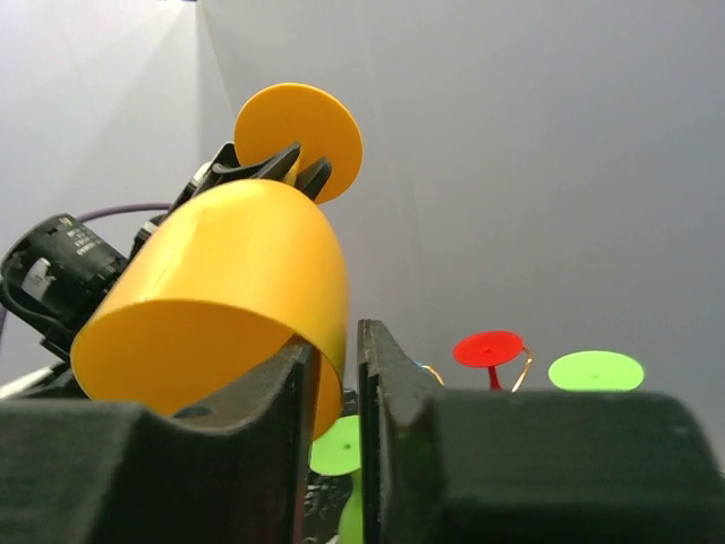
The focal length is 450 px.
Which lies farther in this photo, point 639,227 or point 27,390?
point 639,227

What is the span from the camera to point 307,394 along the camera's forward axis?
113 mm

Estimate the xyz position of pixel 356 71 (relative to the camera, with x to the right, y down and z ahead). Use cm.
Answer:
(-1.3, -37.6, 81.6)

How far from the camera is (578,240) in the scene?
2.272 ft

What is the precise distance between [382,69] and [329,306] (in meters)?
0.752

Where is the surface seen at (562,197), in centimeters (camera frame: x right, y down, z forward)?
(30.7, -12.1, 68.4)

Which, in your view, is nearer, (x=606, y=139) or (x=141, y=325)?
(x=141, y=325)

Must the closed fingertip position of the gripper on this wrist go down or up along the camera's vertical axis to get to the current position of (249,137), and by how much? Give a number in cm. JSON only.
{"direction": "up", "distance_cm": 9.3}

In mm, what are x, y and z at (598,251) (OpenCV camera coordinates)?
(361, -39, 679)

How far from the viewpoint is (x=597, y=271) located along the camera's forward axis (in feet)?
2.268

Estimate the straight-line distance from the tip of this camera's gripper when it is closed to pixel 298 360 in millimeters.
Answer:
48

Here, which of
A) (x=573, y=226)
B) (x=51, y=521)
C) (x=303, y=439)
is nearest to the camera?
(x=51, y=521)

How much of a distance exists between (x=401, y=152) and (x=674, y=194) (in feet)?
1.422

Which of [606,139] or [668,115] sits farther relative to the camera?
[606,139]

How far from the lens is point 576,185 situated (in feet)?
2.184

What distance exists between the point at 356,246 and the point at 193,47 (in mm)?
551

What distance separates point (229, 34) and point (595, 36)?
2.411ft

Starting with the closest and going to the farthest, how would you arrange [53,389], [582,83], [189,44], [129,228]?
[53,389]
[582,83]
[129,228]
[189,44]

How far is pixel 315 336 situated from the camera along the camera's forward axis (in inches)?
4.68

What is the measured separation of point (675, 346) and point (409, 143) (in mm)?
536

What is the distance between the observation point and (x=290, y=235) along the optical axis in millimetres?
143

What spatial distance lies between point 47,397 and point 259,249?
0.847ft

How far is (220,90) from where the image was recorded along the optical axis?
998mm

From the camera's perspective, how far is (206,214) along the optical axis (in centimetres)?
14.3

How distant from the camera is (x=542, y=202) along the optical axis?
2.315 feet

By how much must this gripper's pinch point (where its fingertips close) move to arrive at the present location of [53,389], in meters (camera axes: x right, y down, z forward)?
(-0.200, 0.059, 0.147)

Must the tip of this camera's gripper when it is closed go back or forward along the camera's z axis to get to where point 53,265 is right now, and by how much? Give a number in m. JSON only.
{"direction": "forward", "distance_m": 0.125}
